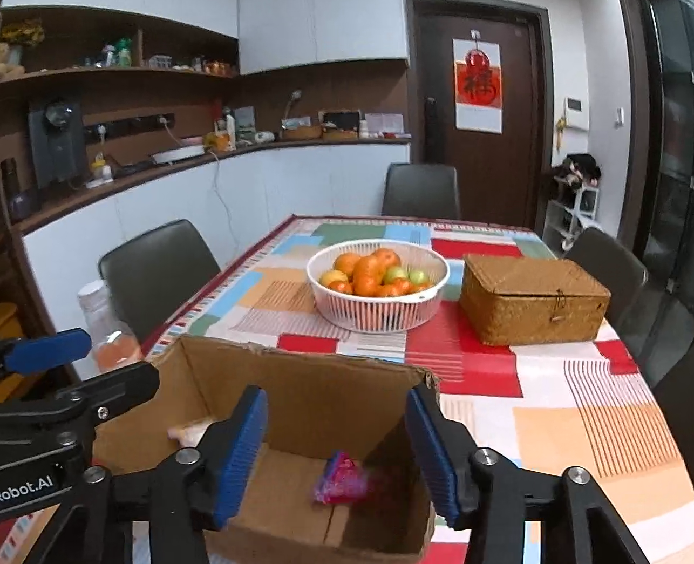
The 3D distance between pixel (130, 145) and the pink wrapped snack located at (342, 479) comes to 177.4 cm.
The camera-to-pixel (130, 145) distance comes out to 133.6 cm.
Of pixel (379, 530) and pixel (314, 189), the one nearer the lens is pixel (379, 530).
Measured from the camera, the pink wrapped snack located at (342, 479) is 26.2 cm away.
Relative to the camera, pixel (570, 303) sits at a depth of 45.1 cm.
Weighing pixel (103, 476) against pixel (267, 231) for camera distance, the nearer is pixel (103, 476).
